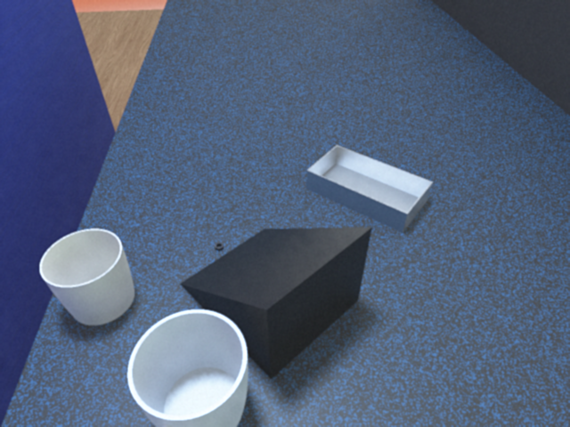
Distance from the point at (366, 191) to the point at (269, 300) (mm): 303
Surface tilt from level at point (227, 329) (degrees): 88
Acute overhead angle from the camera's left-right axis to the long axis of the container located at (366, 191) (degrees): 37
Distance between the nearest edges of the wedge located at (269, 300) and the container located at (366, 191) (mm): 98
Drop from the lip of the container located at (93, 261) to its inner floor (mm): 67
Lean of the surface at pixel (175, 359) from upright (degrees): 7
